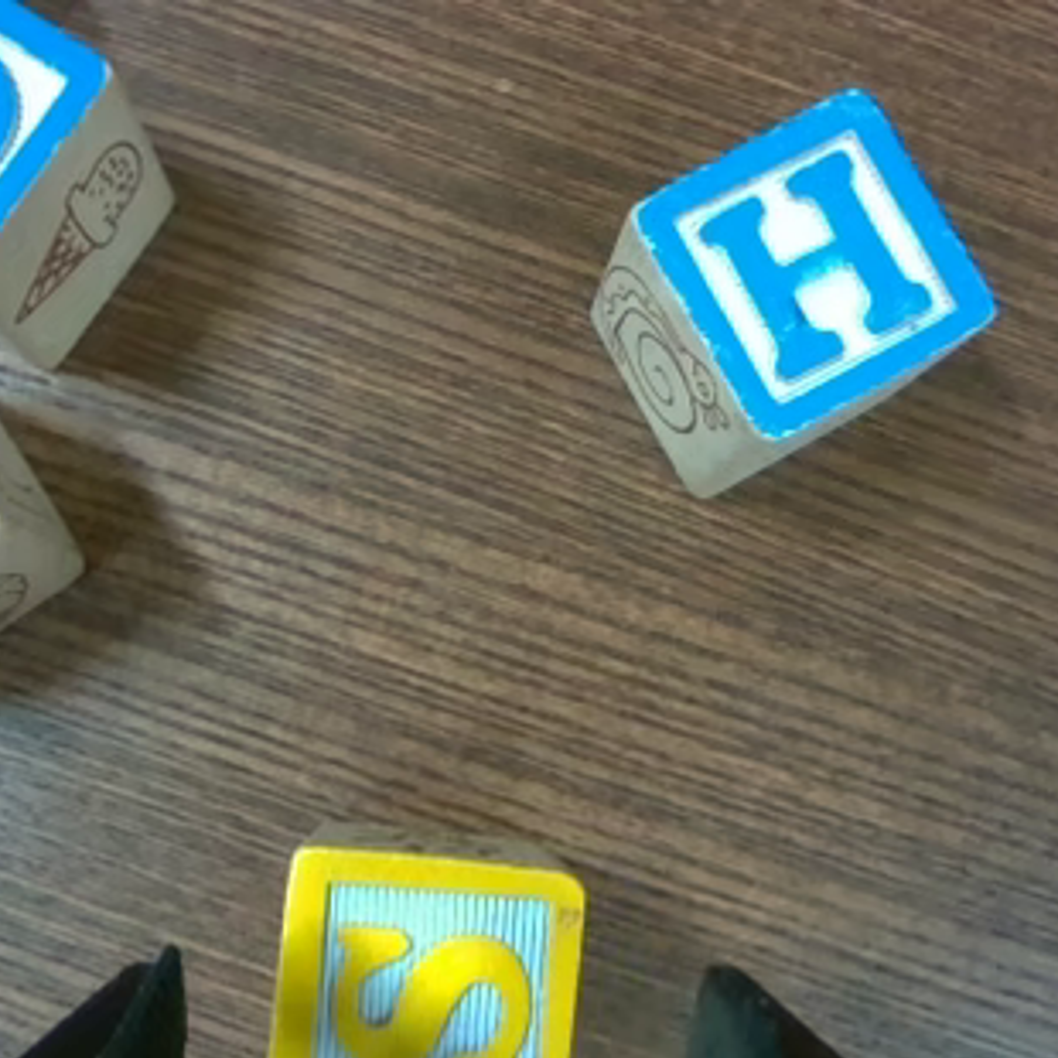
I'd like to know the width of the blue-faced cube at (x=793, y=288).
The blue-faced cube at (x=793, y=288): about 3.8 cm.
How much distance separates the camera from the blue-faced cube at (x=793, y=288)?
11.7 cm or so.
